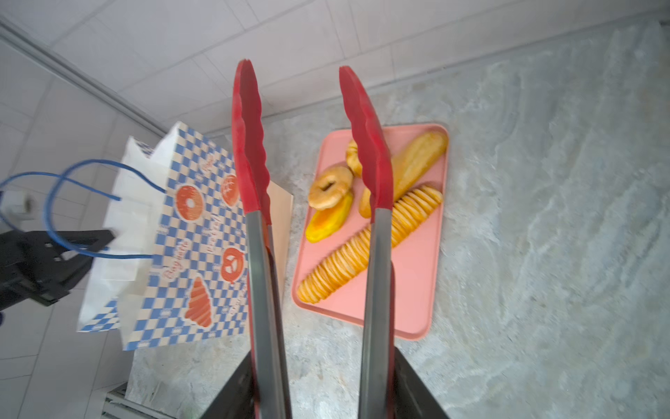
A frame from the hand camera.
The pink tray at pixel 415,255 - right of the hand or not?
Yes
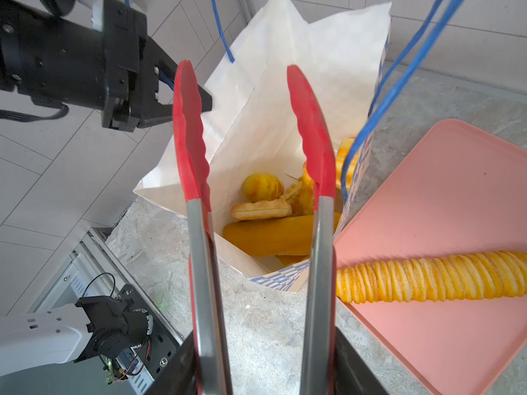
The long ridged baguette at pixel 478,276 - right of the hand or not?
Yes
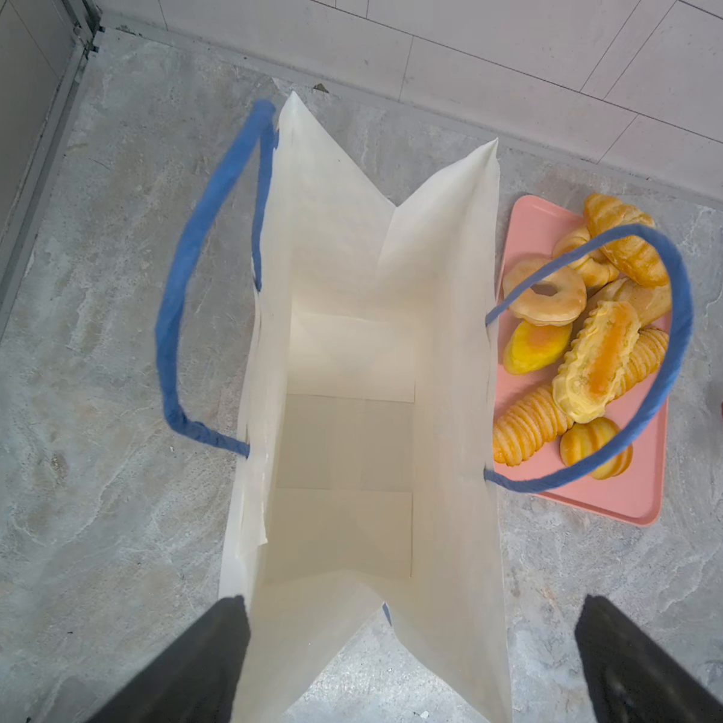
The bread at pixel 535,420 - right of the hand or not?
Yes
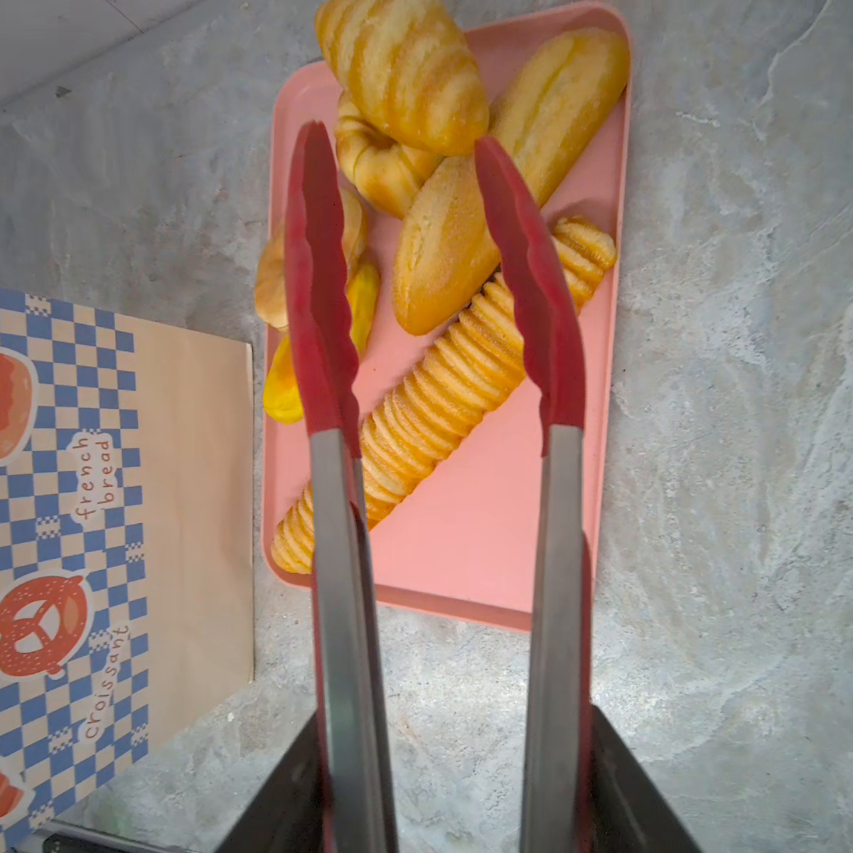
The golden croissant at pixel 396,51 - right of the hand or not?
No
